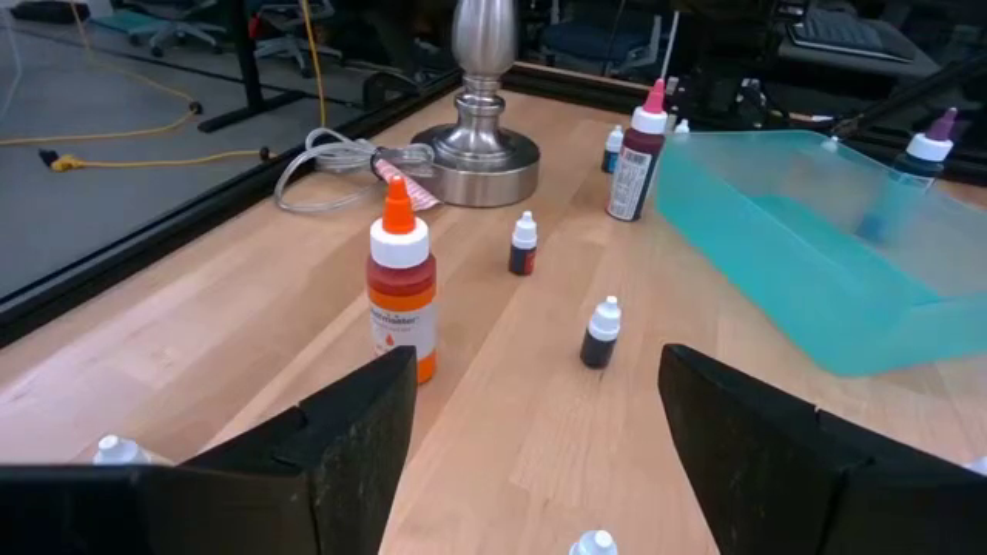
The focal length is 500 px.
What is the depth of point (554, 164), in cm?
55.0
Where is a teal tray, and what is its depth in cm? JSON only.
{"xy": [848, 247], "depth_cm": 47.3}
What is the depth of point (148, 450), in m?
0.238
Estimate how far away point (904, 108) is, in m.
0.607
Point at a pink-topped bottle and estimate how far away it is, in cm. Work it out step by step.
Location: (642, 145)
Endpoints: (621, 219), (661, 80)
Size in the image = √((661 − 621)² + (219 − 80)²) = 145 px
Physical size ≈ 12.0 cm
Distance = focal length × physical size / size in the image = 500 × 12.0 / 145 = 41.4 cm
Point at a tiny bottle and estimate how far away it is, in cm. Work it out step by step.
Location: (526, 228)
Endpoints: (520, 275), (527, 212)
Size in the image = √((527 − 520)² + (275 − 212)²) = 63 px
Physical size ≈ 4.8 cm
Distance = focal length × physical size / size in the image = 500 × 4.8 / 63 = 38.1 cm
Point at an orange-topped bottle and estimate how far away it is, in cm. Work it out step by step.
Location: (403, 261)
Endpoints: (367, 279), (435, 279)
Size in the image = 435 − 367 = 68 px
Physical size ≈ 3.3 cm
Distance = focal length × physical size / size in the image = 500 × 3.3 / 68 = 24.3 cm
